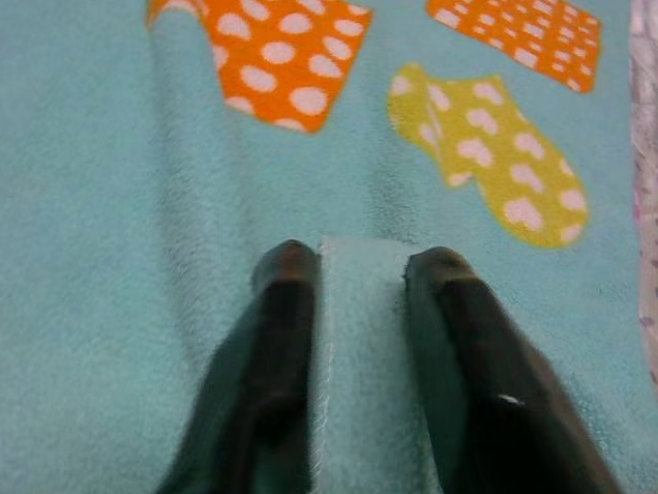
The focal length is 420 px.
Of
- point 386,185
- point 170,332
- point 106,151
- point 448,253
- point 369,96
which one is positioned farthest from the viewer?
point 369,96

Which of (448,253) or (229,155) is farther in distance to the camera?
(229,155)

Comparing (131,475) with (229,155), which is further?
(229,155)

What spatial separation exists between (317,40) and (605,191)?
176 millimetres

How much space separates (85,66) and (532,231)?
19.8 centimetres

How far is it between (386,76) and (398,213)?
9.5 centimetres

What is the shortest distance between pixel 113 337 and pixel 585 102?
304 millimetres

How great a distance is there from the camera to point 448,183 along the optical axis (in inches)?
7.23

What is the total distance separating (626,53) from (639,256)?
0.233 meters

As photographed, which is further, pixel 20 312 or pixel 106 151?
pixel 106 151

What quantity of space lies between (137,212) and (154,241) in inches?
0.49

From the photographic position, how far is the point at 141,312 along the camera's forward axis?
114 millimetres

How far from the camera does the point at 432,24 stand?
0.877 feet

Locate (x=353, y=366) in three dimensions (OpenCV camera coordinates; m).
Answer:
(0.005, 0.025, 0.087)

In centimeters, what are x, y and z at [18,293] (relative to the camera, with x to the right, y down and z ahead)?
(-8.3, 1.2, 11.1)

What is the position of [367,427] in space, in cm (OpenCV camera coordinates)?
(0.8, 3.5, 8.1)

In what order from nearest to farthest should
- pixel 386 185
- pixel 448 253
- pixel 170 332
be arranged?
1. pixel 448 253
2. pixel 170 332
3. pixel 386 185

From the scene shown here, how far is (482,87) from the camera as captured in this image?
0.794ft

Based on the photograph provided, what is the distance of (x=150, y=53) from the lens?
170mm

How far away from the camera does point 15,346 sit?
0.105 metres

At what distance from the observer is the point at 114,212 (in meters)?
0.129

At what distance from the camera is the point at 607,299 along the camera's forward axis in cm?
18.0

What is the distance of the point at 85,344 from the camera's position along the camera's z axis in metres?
0.108
